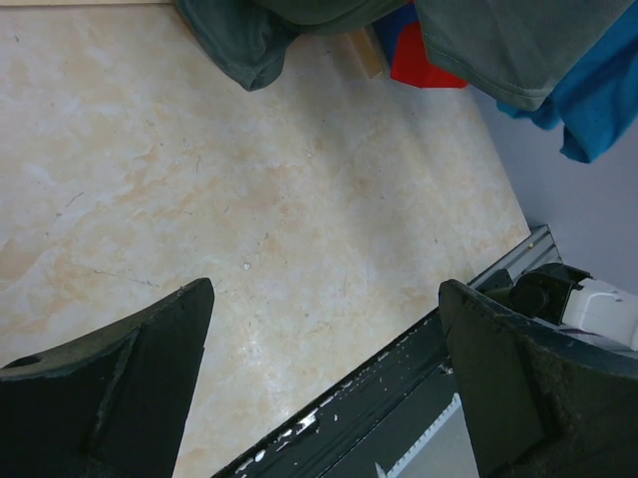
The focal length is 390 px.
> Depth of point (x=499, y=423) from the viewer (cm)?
~10 cm
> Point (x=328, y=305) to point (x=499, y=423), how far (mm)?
~371 mm
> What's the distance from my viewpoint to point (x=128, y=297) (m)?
~0.35 m
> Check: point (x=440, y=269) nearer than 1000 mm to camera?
Yep
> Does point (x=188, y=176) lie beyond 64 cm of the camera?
Nope
